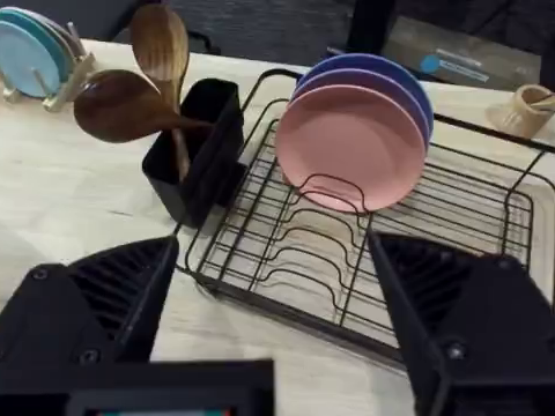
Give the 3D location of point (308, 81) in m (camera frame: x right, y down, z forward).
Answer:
(0.034, -0.144, 0.479)

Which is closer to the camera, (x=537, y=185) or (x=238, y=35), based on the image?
(x=537, y=185)

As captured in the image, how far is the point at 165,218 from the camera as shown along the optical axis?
21.41 inches

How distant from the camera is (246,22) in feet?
6.889

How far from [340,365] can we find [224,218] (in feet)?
0.720

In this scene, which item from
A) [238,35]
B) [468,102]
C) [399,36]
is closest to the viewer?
[468,102]

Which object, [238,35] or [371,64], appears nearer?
[371,64]

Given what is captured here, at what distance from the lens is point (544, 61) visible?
2.042 meters

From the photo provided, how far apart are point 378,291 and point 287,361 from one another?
0.439 feet

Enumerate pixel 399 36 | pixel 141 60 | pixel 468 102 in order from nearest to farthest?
pixel 141 60, pixel 468 102, pixel 399 36

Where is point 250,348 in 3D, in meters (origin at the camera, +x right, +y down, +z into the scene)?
(-0.030, 0.155, 0.469)

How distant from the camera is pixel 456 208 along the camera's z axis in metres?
0.568

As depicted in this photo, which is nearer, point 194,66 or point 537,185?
point 537,185

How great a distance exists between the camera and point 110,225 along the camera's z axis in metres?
0.536

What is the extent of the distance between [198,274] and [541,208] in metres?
0.461

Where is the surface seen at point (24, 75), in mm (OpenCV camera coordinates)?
(-368, -193, 604)

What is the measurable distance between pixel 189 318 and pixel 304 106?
10.84 inches

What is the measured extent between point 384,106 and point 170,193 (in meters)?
0.245

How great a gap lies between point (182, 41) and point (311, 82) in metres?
0.146

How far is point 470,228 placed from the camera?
0.553 m

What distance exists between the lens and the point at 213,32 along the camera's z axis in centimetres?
204.8

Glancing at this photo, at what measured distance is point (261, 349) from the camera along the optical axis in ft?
1.536

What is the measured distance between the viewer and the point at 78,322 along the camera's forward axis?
0.413 feet
